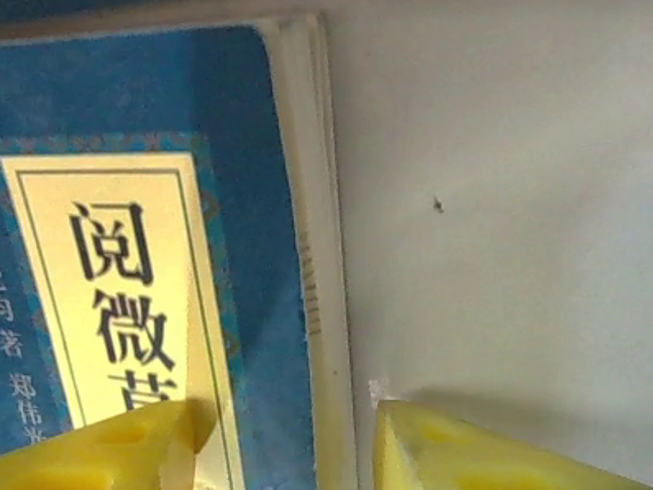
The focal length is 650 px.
* **the surface at <217, 480> depth estimate:** 9.8 cm.
* **the surface at <12, 263> camera range:** 9.1 cm.
* **the surface at <278, 207> distance to camera:** 7.7 cm.
* **the surface at <114, 421> distance from lens:** 8.2 cm.
* **Distance (the surface at <114, 421>, the surface at <243, 233>):** 3.0 cm.
* **the surface at <271, 110> distance from lens:** 7.2 cm.
* **depth of the surface at <243, 233>:** 7.9 cm.
* **distance from camera to the surface at <269, 456>:** 9.3 cm.
